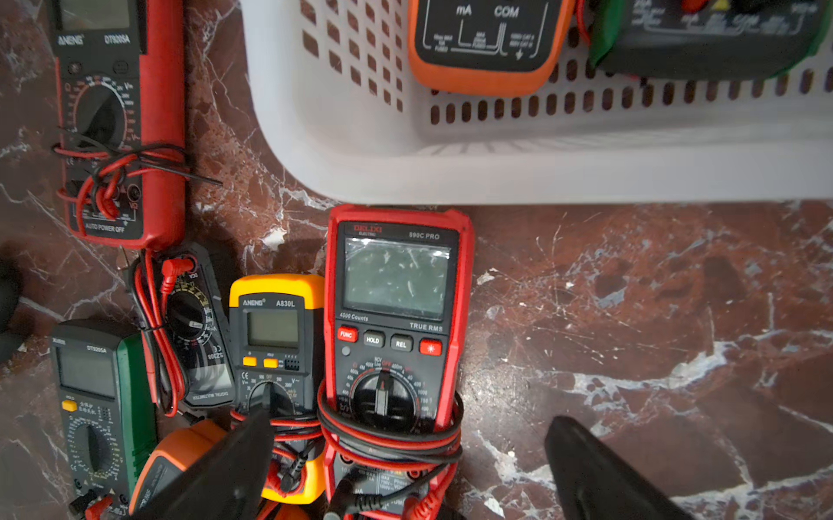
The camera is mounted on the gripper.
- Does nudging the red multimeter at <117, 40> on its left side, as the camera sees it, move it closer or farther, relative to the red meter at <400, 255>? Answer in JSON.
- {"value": "closer"}
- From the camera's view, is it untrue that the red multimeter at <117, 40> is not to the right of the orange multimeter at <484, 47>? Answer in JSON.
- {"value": "no"}
